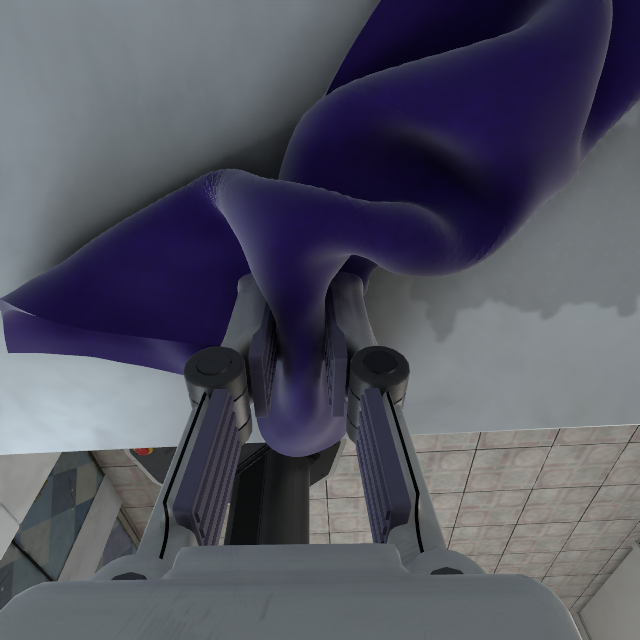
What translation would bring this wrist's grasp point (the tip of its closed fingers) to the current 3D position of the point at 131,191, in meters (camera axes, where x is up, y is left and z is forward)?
(0.045, 0.056, 0.001)

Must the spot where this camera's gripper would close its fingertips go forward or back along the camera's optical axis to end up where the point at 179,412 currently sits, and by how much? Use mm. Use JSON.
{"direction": "forward", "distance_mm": 65}

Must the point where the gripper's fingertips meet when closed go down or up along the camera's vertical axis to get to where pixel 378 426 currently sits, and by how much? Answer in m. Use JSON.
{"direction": "down", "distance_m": 0.021}

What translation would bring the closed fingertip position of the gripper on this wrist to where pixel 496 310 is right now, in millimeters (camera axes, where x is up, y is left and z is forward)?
(6, -79, 33)

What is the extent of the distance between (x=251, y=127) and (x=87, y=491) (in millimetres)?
1618

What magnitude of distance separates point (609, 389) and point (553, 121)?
15.8cm

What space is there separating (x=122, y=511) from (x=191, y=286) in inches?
72.27

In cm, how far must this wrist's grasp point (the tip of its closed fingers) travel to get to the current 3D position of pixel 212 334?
3.4

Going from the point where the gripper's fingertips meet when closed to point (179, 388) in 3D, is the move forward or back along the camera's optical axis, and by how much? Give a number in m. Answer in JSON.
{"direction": "forward", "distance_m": 0.055}

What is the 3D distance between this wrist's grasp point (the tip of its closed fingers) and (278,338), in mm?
9

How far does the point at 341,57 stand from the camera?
0.116 metres

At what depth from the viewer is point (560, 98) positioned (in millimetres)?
89

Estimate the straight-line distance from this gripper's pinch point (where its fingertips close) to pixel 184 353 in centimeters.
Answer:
5.9

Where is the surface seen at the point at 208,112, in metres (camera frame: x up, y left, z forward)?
(0.062, 0.034, 0.124)

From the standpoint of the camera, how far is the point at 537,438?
145.2 centimetres

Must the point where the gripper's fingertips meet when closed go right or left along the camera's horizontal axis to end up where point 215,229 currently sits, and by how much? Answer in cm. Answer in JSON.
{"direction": "left", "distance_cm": 2.7}

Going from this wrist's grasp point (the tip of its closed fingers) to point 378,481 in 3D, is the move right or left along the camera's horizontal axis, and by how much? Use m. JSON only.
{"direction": "right", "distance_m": 0.018}

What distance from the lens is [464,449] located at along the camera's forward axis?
148.0cm

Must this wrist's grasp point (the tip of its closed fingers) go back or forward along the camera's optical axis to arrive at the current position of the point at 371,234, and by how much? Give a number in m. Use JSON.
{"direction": "back", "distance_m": 0.039}

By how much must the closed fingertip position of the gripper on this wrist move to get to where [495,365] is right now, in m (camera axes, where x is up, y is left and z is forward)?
(-0.019, -0.086, 0.051)
